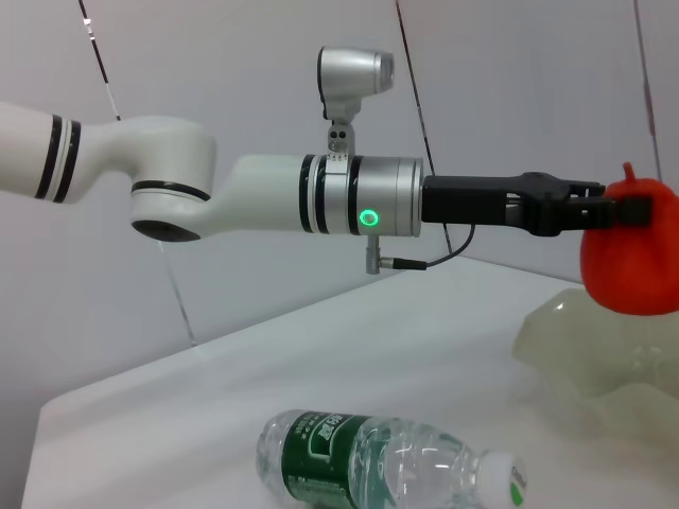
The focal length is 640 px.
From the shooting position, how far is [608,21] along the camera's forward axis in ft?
1.910

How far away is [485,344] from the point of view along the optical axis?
2.103ft

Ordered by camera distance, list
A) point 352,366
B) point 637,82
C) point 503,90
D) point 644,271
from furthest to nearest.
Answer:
point 503,90 → point 352,366 → point 637,82 → point 644,271

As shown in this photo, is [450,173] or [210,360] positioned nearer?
[210,360]

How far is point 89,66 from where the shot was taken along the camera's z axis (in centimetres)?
78.1

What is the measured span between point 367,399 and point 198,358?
1.010 feet

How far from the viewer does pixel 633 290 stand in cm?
39.2

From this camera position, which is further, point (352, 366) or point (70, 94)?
point (70, 94)

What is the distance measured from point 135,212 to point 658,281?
0.337 meters

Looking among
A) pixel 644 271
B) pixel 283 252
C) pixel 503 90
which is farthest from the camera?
pixel 283 252

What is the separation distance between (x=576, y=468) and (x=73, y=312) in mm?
640

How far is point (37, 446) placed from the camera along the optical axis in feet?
2.206

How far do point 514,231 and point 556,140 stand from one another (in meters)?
0.159

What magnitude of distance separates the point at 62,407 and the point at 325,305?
1.149ft

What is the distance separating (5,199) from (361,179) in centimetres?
54.9

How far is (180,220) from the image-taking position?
1.447ft

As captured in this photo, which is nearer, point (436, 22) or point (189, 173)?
point (189, 173)

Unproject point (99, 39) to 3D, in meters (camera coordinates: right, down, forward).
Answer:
(-0.297, -0.260, 0.779)

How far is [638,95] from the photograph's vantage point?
1.903ft

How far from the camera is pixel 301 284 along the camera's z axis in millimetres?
920

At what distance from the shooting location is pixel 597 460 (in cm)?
42.0

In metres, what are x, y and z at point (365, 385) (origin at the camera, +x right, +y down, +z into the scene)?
(0.018, 0.124, 0.616)

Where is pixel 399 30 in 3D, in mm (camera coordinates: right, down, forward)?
(74, -316, 902)
